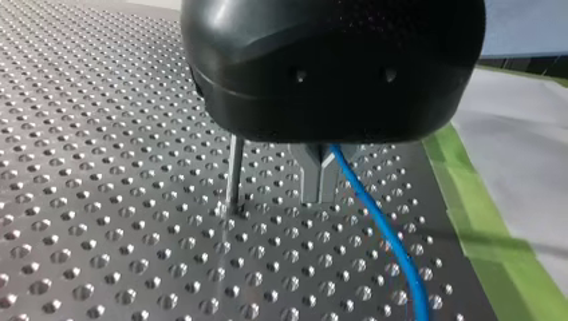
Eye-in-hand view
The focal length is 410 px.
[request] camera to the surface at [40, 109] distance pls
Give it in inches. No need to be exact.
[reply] approximately 13 in
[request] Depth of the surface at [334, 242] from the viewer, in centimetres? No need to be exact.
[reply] approximately 25 cm
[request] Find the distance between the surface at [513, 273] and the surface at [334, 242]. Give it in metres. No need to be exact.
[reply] approximately 0.11 m
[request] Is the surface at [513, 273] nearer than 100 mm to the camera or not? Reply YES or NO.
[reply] NO
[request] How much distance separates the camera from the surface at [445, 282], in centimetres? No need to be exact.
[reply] approximately 24 cm
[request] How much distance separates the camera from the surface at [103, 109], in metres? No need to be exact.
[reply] approximately 0.34 m
